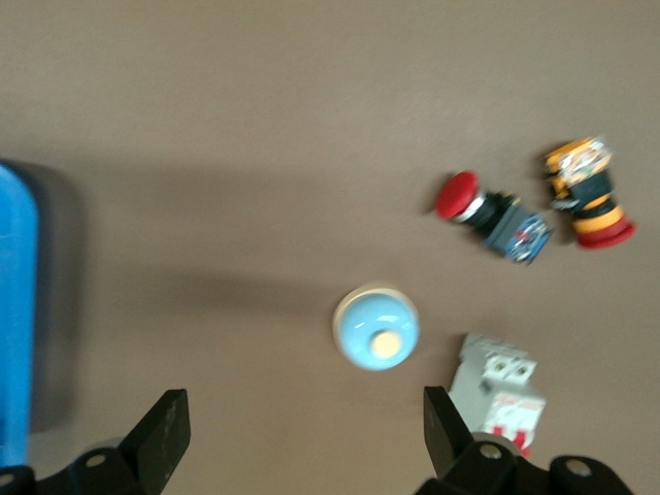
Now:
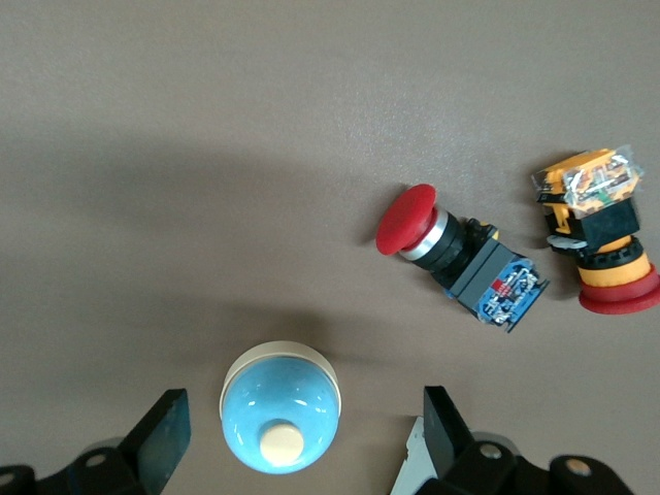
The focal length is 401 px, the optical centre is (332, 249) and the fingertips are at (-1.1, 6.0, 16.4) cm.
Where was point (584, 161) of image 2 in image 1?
[573, 148]
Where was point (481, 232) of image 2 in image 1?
[505, 201]
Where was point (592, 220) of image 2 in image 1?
[579, 187]
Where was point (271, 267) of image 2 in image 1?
[364, 235]
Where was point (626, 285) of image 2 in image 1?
[606, 228]
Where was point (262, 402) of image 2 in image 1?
[368, 321]
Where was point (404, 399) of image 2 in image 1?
[458, 322]
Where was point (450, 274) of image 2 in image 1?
[486, 229]
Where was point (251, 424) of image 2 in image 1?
[362, 337]
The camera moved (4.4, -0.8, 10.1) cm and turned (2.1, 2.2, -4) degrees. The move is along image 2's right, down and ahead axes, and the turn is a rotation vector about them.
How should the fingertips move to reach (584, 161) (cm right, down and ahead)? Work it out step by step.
In image 1: (573, 148)
Lens distortion: small
Without the rotation = (573, 148) rotated by (-2.1, -2.2, 4) degrees = (556, 181)
Shift in x = 556 − 584 = -28 px
Pixels from centre = 556 − 332 = 224 px
Depth = (focal length × move right − pixels from centre × move ahead) / shift = (401 × 4.4 − 224 × 10.1) / (-28) = (1764.4 − 2262.4) / (-28) = -498 / (-28) = 17.8 cm
Right of the camera ≈ 11.3 cm
Down from the camera ≈ -4.0 cm
From the fingertips = (right, down, depth) − fingertips = (11.3, -4.0, 17.8) − (-1.1, 6.0, 16.4) = (12.4, -10.0, 1.4) cm
Is that point where the fingertips would close? no
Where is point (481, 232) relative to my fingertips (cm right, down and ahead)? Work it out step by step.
In image 1: (505, 201)
Lens distortion: small
Without the rotation = (505, 201) rotated by (-2.1, -2.2, 4) degrees = (489, 228)
Shift in x = 489 − 481 = 8 px, too small to triangulate
Estimated depth ≈ 18.7 cm
Right of the camera = (x − centre x) × depth / focal length = (481 − 332) × 18.7 / 401 = 6.9 cm
Down from the camera = (y − centre y) × depth / focal length = (232 − 249) × 18.7 / 401 = -0.8 cm
From the fingertips = (right, down, depth) − fingertips = (6.9, -0.8, 18.7) − (-1.1, 6.0, 16.4) = (8.0, -6.8, 2.3) cm
Is that point where the fingertips would close? no
